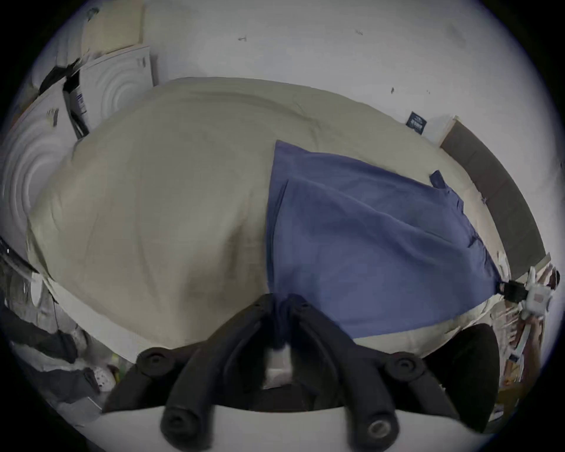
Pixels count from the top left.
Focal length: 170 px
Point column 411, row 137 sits 24.4in from the camera.
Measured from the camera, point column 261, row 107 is 14.4in away.
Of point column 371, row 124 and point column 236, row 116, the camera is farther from point column 371, row 124.
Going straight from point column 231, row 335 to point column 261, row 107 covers 18.7in.
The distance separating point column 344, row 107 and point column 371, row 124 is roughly 6.2in.
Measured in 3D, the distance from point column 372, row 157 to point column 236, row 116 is 12.9in.
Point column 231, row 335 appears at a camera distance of 2.3in.
